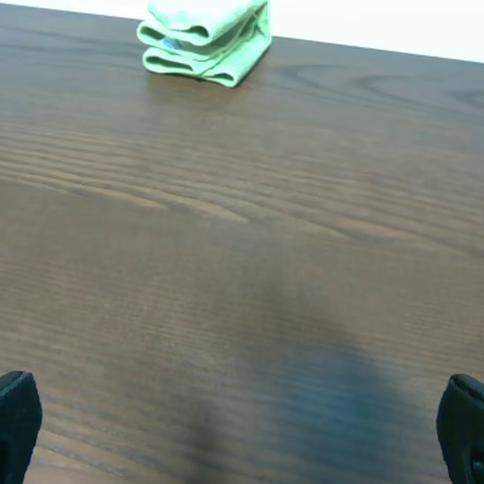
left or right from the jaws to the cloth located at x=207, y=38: Left.
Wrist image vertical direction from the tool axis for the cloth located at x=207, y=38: Up.
